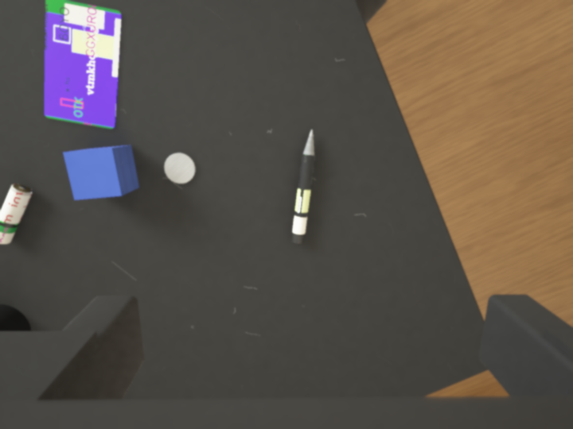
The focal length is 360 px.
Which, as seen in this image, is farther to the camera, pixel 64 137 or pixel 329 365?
pixel 329 365

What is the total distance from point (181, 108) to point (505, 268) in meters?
1.14

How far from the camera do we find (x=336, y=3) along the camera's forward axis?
0.878ft

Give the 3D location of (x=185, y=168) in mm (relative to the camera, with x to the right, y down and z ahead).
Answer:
(-82, -38, 293)

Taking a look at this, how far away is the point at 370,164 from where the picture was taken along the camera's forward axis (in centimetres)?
29.8

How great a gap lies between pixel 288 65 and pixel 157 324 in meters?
0.25

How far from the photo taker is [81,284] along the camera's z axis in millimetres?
319

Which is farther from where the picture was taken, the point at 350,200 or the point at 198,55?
the point at 350,200

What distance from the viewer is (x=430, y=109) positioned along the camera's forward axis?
983 millimetres

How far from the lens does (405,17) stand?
925 millimetres

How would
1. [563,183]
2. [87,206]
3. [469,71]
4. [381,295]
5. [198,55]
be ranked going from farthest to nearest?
[563,183] > [469,71] > [381,295] > [87,206] > [198,55]

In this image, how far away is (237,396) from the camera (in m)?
0.35

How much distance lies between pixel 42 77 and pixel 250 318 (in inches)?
10.15

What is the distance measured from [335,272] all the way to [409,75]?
817 mm

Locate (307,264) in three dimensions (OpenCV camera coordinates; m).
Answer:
(0.019, 0.044, 0.319)

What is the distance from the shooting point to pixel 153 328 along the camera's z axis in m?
0.33

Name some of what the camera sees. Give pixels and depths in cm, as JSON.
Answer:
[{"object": "pen", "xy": [303, 191], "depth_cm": 29.2}, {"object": "battery", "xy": [13, 211], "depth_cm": 28.8}, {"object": "card", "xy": [81, 63], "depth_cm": 27.3}, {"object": "coin", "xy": [180, 168], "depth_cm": 29.3}, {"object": "block", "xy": [101, 171], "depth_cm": 26.0}]

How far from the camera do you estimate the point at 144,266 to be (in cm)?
31.6
